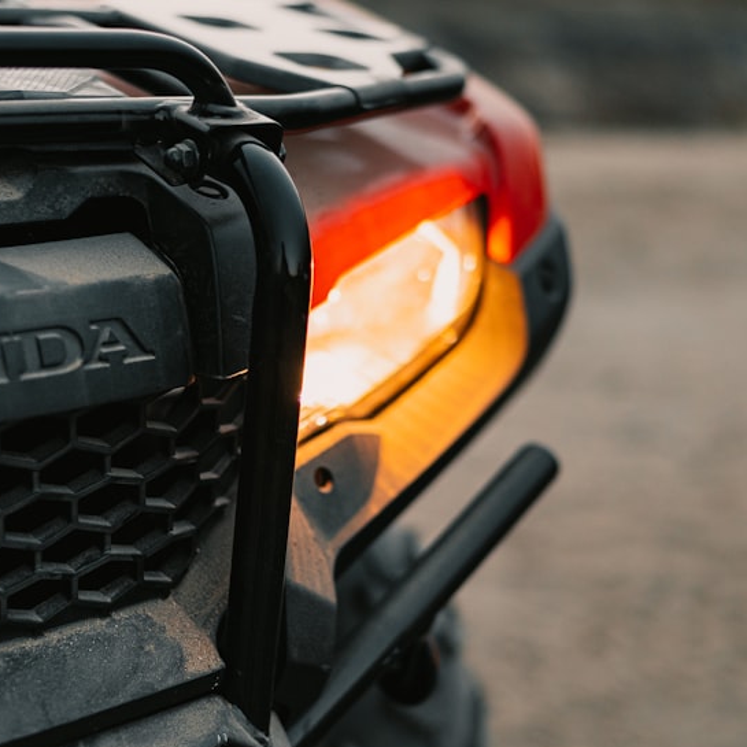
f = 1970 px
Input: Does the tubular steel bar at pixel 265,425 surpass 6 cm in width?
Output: no
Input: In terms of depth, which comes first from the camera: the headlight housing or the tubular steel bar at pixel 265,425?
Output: The closer one is the tubular steel bar.
